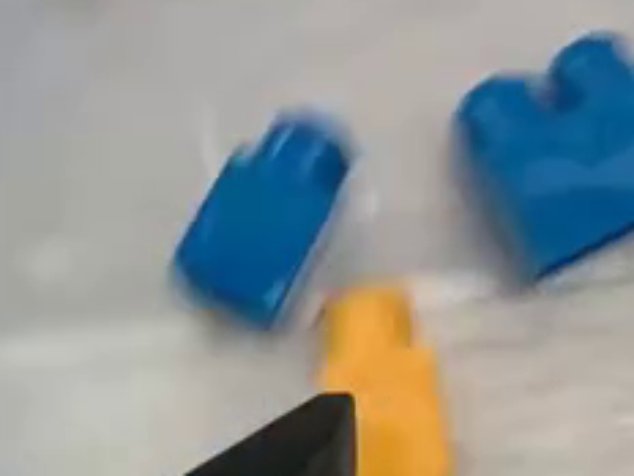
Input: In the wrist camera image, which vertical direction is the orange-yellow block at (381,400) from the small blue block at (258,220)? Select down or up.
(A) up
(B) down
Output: B
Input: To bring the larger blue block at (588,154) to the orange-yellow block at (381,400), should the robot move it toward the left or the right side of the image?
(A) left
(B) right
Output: A
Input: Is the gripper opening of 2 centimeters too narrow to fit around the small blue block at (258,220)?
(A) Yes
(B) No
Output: A
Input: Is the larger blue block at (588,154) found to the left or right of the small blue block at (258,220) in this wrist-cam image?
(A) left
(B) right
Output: B
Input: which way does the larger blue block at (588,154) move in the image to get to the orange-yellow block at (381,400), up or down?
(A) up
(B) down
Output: B
